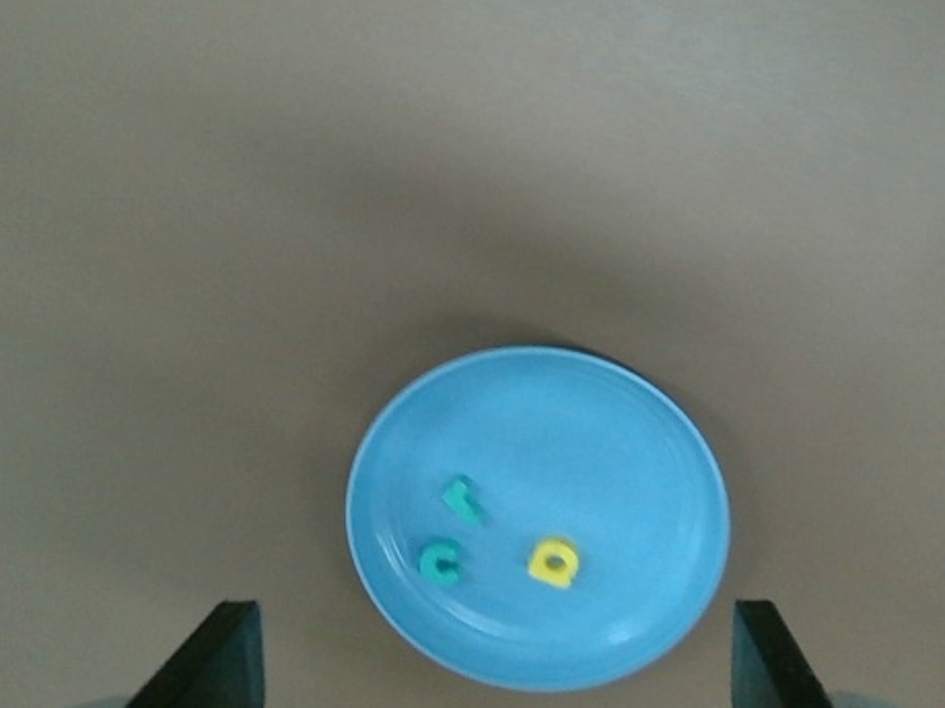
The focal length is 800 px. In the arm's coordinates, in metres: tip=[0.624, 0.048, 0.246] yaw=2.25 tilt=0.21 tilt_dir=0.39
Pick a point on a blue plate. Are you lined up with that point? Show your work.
Blue plate: at (509, 451)
Where the gripper would land: (557, 298)
Gap right in the picture ≈ -0.027 m
Gap up in the picture ≈ -0.081 m
Picture right, in the arm's axes = (cos(yaw), sin(yaw)) = (cos(2.25), sin(2.25)) = (-0.628, 0.778)
Picture up, in the arm's axes = (-sin(yaw), cos(yaw)) = (-0.778, -0.628)
Move = gap right × picture right + gap up × picture up = -0.027 × (-0.628, 0.778) + (-0.081) × (-0.778, -0.628) = (0.080, 0.030) m
New position = tip + move = (0.624, 0.048) + (0.080, 0.030) = (0.704, 0.078) m
Length of the move = √(0.080² + 0.030²) = 0.085 m
Lined up (within 0.02 m)? 0.085 ≥ 0.02, so no
